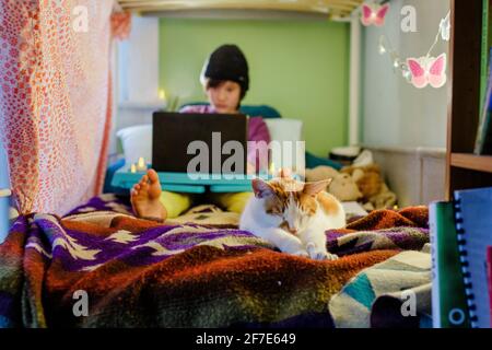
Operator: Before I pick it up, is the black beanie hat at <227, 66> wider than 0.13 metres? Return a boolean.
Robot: true
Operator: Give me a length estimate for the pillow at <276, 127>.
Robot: I make the pillow at <276, 127> about 0.72 metres.
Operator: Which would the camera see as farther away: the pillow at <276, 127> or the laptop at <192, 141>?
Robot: The pillow is deeper.
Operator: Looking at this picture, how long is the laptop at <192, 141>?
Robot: I make the laptop at <192, 141> about 0.30 metres.
